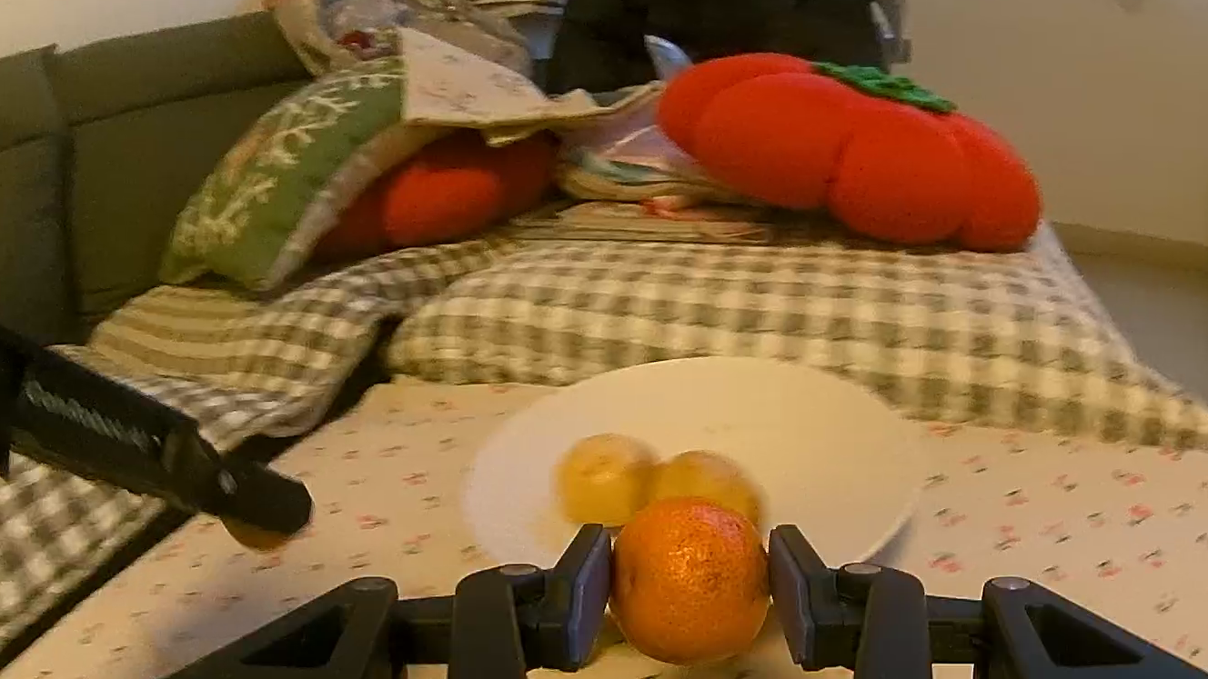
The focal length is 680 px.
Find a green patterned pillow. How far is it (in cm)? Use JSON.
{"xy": [317, 150], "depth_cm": 53.7}
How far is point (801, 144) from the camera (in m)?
0.491
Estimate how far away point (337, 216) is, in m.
0.599
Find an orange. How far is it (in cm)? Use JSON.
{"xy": [691, 568], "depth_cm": 13.0}
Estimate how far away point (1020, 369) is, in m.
0.384
